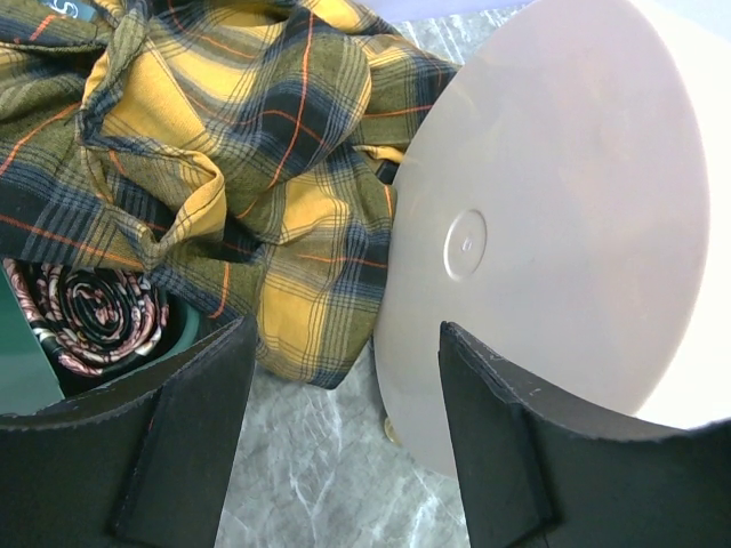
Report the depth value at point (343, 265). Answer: I'd say 29.7 centimetres.
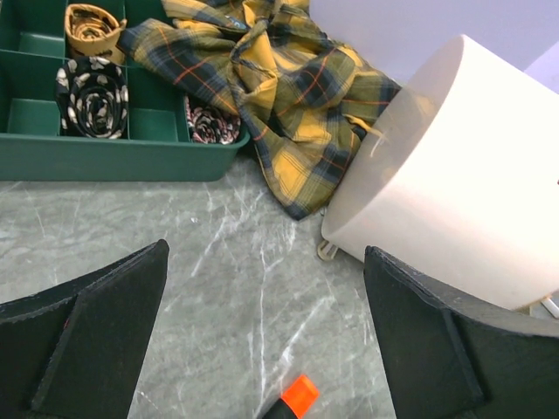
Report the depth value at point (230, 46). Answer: I'd say 39.0 centimetres.
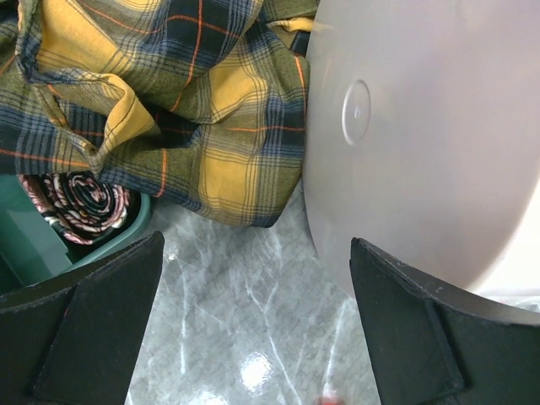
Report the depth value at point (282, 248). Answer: I'd say 30.9 centimetres.
